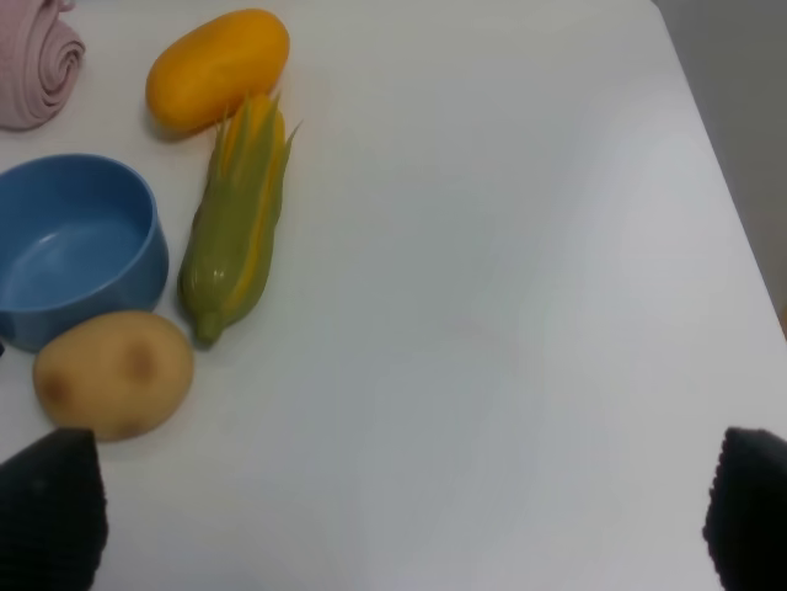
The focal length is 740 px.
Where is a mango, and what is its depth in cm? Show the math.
Location: (218, 68)
Endpoints: (149, 108), (287, 31)
Size in the image = √((287 - 149)² + (108 - 31)²) = 158 px
Real size ≈ 11.5 cm
Distance = focal length × real size / size in the image = 740 × 11.5 / 158 = 53.9 cm
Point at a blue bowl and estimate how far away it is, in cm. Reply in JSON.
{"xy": [74, 246], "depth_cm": 47.0}
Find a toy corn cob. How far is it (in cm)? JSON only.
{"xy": [236, 222], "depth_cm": 43.4}
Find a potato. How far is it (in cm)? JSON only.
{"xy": [114, 373], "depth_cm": 35.7}
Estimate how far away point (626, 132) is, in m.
0.55
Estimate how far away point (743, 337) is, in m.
0.44
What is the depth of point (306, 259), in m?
0.48
